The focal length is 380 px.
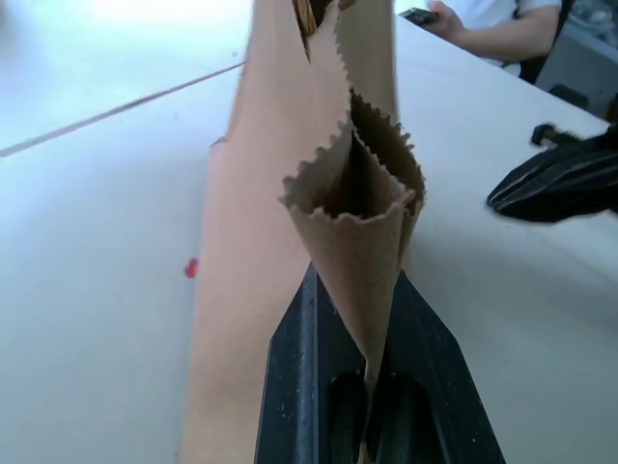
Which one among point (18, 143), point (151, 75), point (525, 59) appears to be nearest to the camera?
point (18, 143)

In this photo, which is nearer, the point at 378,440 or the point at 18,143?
the point at 378,440

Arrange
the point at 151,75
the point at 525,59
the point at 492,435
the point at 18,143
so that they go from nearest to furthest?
the point at 492,435
the point at 18,143
the point at 151,75
the point at 525,59

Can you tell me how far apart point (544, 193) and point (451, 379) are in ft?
0.435

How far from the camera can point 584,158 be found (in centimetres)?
16.4

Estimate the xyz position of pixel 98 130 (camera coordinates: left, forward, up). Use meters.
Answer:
(0.141, 0.254, 0.069)

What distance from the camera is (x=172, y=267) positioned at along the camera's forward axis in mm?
198

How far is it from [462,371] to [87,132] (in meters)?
0.271

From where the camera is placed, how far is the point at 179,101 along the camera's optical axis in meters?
0.300

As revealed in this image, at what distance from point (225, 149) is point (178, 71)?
0.141 meters

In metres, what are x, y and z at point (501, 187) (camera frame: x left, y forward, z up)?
(-0.088, 0.173, 0.021)

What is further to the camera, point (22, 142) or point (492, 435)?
point (22, 142)

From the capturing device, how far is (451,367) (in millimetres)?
62

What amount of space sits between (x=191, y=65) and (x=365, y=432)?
1.157 ft

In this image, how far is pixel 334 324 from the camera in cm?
6.5

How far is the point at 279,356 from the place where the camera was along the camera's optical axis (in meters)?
0.061

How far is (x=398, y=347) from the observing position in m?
0.063

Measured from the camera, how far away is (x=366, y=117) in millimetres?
65

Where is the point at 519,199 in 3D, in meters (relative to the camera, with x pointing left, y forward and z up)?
(-0.091, 0.163, 0.014)

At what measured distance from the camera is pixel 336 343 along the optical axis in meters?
0.062

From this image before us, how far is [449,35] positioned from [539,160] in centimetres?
78.2

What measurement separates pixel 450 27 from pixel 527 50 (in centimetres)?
18.5

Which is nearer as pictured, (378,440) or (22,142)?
(378,440)
